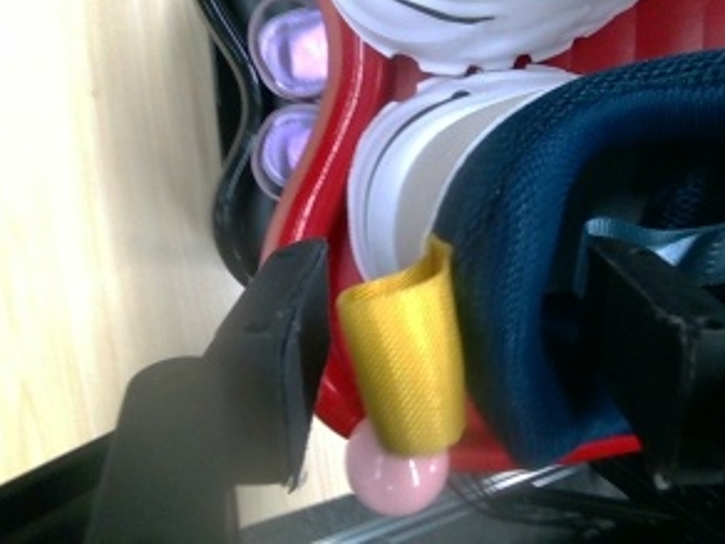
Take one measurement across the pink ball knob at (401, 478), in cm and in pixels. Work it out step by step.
True span ≈ 2.9 cm
Opposite edges: (345, 455), (437, 493)
Span in the image = √((437 − 345)² + (493 − 455)²) = 100 px
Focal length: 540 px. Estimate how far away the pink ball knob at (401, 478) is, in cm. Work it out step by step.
Depth = focal length × true span ÷ span in the image = 540 × 2.9 ÷ 100 = 15.7 cm
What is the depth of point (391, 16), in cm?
14.9
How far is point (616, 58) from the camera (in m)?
0.16
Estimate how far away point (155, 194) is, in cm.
43.1
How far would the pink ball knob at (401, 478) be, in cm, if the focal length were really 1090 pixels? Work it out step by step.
Depth = focal length × true span ÷ span in the image = 1090 × 2.9 ÷ 100 = 31.6 cm
